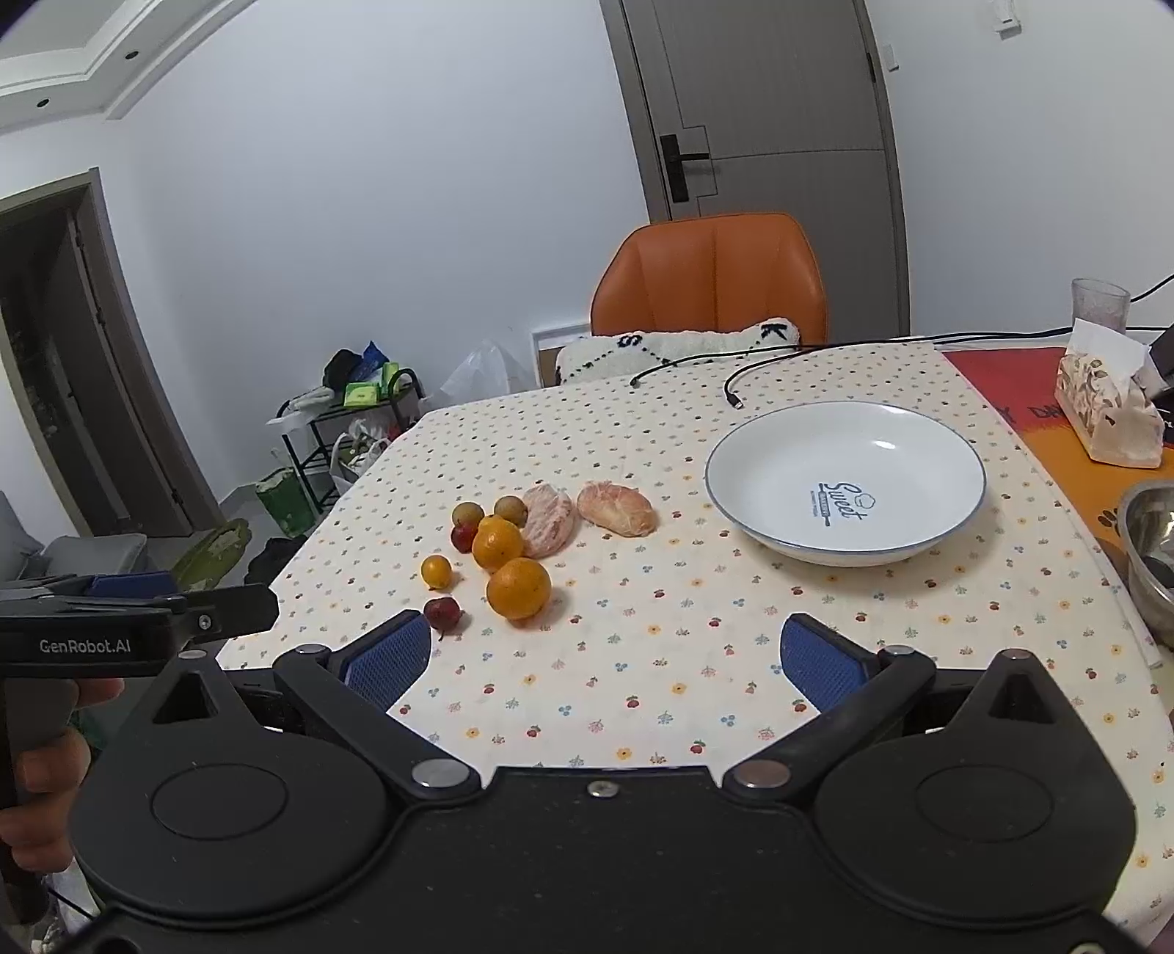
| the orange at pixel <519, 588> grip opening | 4.2 centimetres |
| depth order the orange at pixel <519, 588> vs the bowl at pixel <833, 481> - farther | the bowl |
